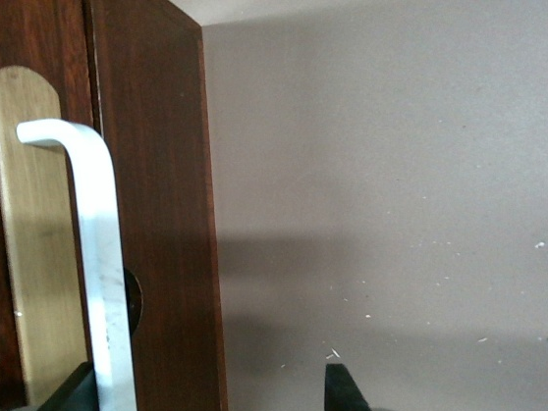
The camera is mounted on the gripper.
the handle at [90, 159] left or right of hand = left
